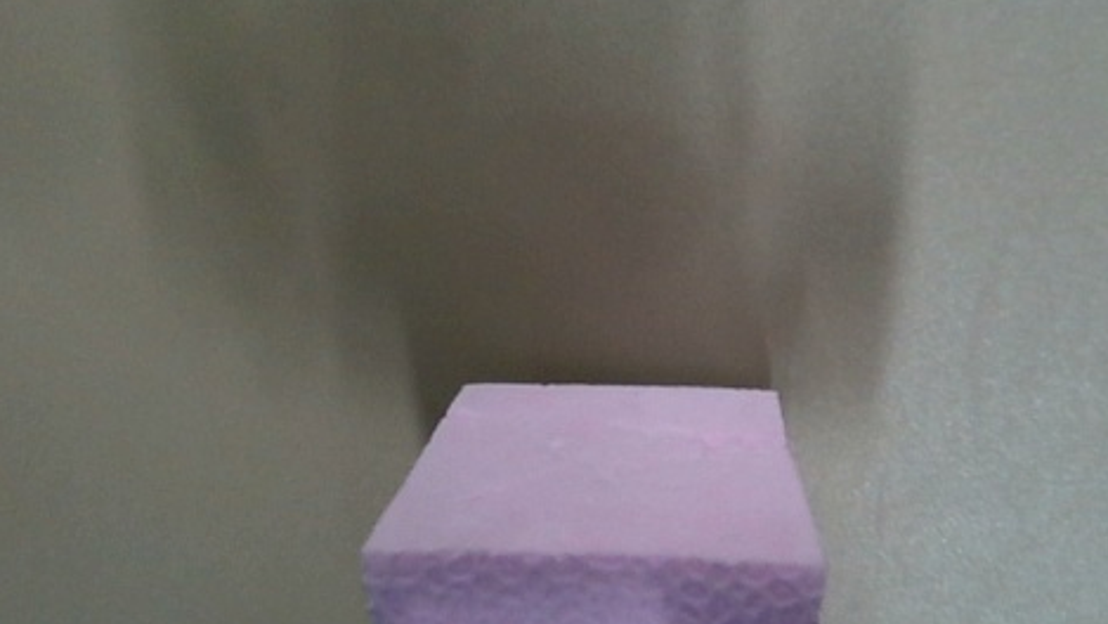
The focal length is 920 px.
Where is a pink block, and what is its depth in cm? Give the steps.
Position in the image: (594, 561)
Edges: (374, 621), (816, 621)
Apparent size = 816 - 374 = 442 px
True size ≈ 5.7 cm
Depth = focal length * true size / apparent size = 920 * 5.7 / 442 = 11.9 cm
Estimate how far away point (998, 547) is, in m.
0.18
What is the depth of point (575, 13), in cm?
16.3
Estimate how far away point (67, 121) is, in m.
0.18
